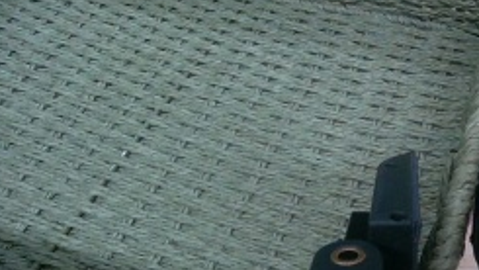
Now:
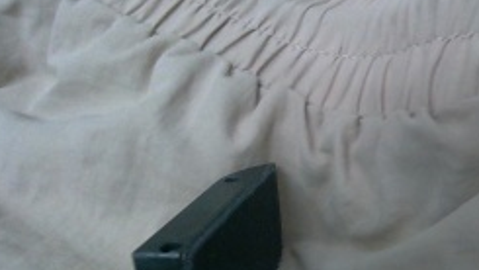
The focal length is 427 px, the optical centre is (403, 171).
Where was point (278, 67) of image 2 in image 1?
out of view
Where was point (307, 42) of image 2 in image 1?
out of view
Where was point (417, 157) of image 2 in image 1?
out of view
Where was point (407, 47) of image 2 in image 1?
out of view
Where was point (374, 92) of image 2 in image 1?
out of view
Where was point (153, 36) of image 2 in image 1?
out of view
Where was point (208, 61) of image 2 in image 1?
out of view
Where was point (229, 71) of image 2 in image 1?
out of view
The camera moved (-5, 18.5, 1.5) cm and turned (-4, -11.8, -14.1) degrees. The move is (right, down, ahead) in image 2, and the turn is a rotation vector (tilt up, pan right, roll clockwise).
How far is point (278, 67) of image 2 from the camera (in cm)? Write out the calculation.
Same point in image 1: out of view, so can't triangulate
Depth by eye ≈ 11.6 cm
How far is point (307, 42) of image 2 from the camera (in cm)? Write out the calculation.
Same point in image 1: out of view, so can't triangulate
Depth by eye ≈ 11.7 cm
